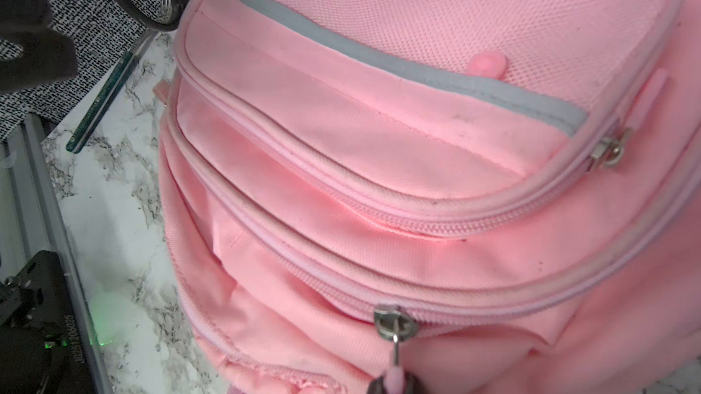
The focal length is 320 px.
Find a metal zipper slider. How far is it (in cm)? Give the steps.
Location: (395, 327)
Opposite edges: (383, 338), (416, 322)
Size in the image = sqrt((416 - 383)^2 + (338 - 322)^2) = 37 px
Physical size: about 1.2 cm
Depth = focal length * physical size / size in the image = 320 * 1.2 / 37 = 10.4 cm
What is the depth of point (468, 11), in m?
0.122
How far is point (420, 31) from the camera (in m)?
0.126
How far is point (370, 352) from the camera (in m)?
0.105
